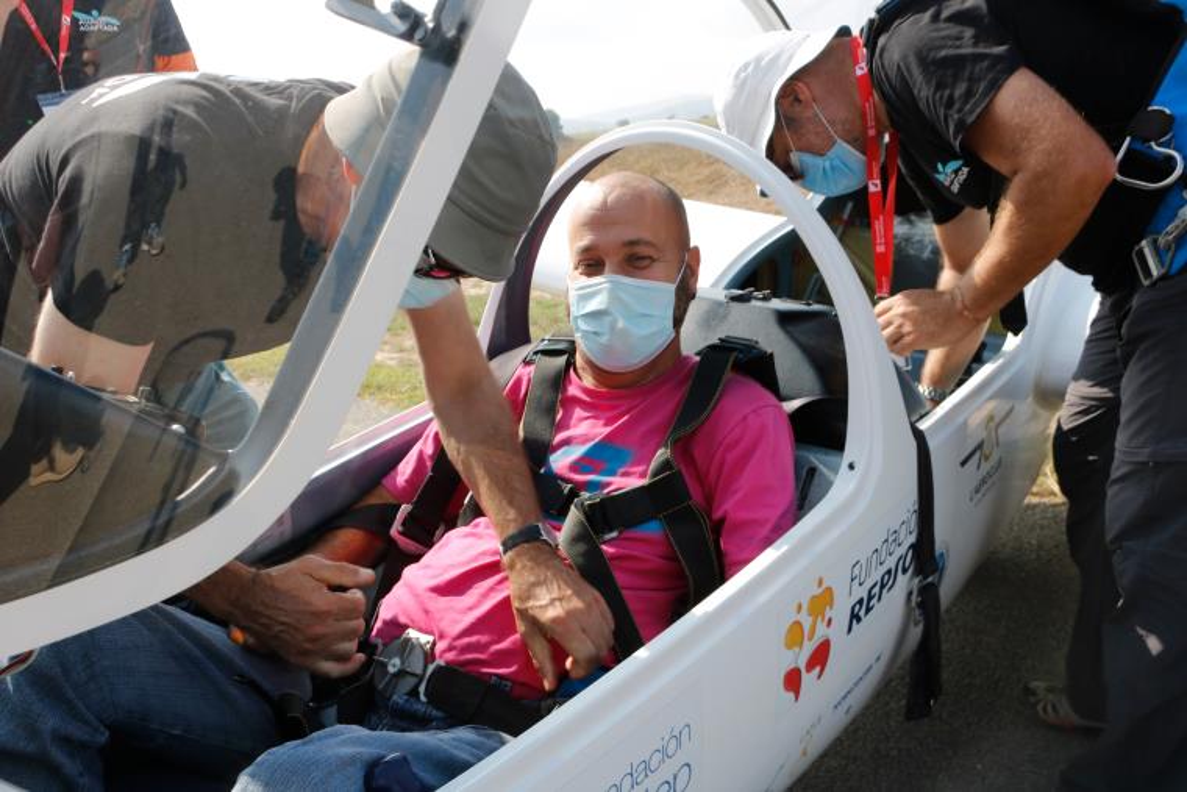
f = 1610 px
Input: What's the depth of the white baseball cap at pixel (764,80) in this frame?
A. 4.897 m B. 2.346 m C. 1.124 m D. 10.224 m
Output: B
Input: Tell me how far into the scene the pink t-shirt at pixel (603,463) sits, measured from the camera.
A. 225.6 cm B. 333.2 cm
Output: A
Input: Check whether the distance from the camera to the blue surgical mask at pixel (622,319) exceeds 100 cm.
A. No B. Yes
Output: B
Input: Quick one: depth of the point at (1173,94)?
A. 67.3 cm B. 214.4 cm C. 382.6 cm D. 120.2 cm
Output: B
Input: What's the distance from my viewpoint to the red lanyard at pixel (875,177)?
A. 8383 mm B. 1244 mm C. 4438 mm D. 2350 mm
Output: D
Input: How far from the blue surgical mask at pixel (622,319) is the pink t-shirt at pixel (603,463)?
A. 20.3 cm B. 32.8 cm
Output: A
